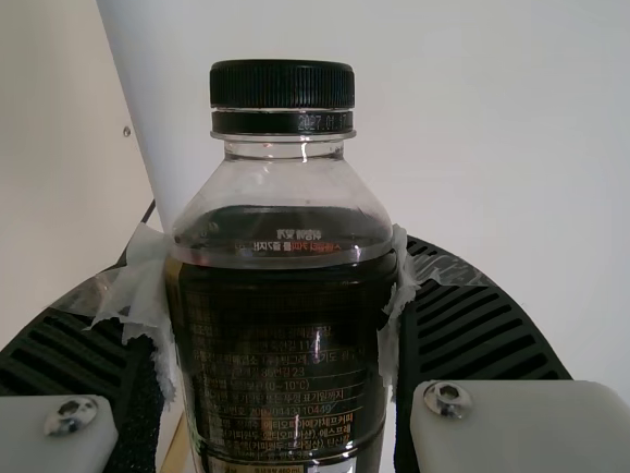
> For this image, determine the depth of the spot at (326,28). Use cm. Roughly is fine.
49 cm.
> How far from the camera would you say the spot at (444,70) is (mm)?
482 mm.
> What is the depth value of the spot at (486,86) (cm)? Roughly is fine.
49 cm.
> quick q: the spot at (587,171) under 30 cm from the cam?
Nope.
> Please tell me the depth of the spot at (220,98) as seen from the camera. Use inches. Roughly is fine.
4 in.
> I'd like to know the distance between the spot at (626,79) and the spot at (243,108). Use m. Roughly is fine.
0.53 m.
